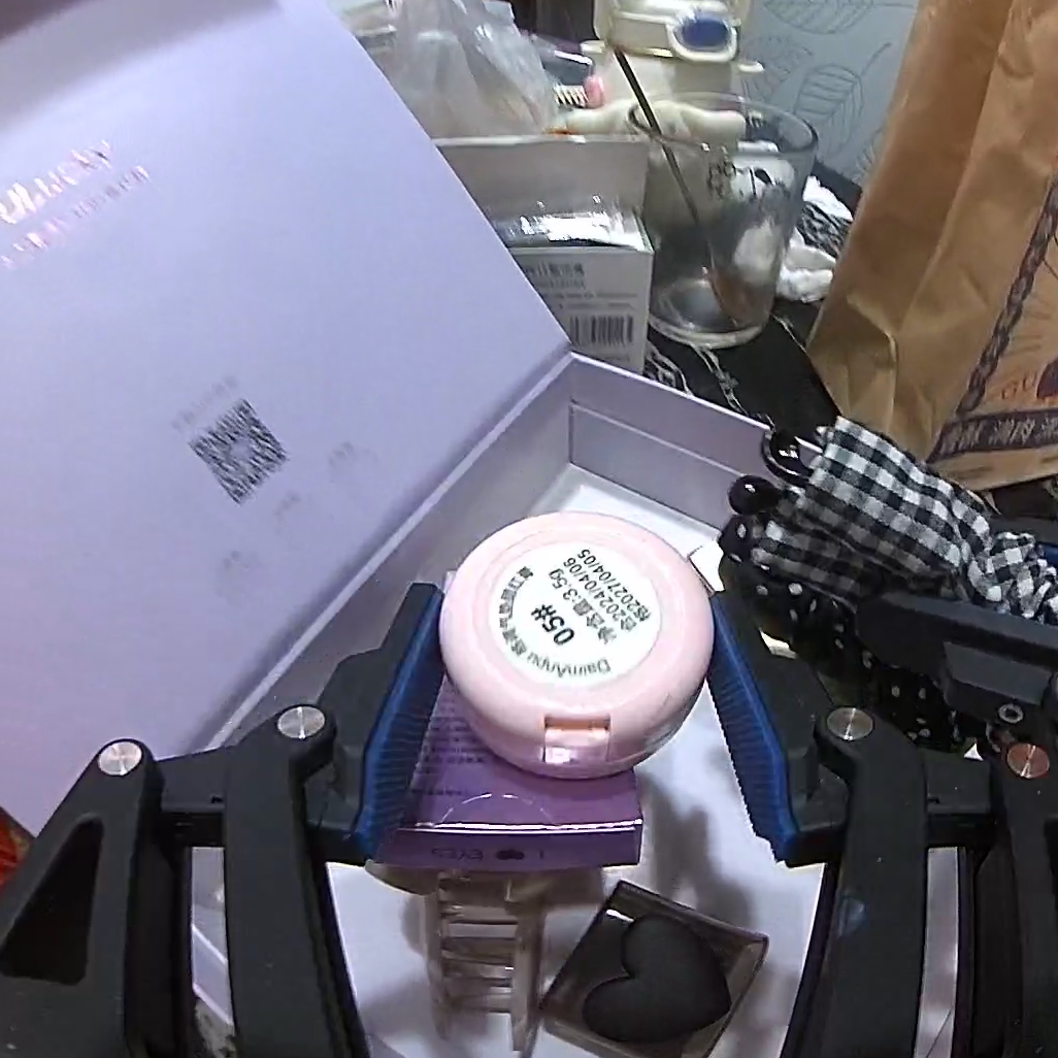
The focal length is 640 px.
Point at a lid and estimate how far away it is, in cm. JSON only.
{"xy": [104, 365], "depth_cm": 11.9}
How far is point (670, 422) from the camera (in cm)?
21.4
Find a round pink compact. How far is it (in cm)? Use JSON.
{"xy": [573, 625], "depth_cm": 10.3}
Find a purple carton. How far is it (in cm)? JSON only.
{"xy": [476, 812], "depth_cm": 9.4}
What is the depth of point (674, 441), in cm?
21.8
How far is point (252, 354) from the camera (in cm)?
14.5
